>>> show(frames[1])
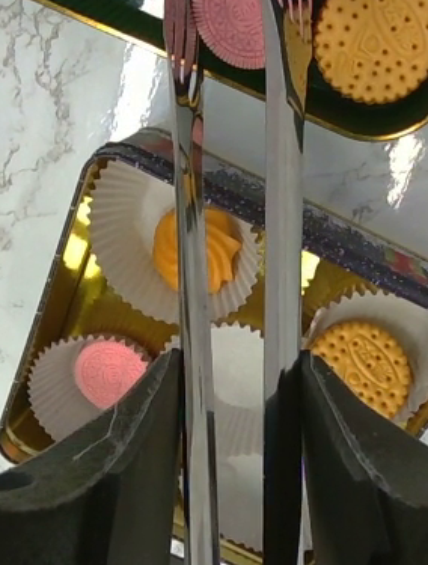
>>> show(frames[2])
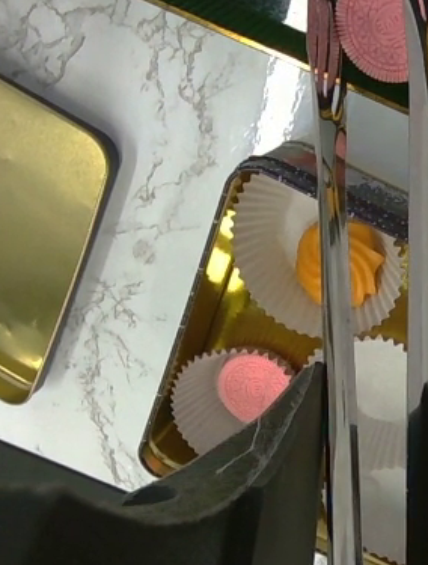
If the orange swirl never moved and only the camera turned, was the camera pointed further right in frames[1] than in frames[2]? yes
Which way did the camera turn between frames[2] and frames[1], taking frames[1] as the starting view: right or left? left
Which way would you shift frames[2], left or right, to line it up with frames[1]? left
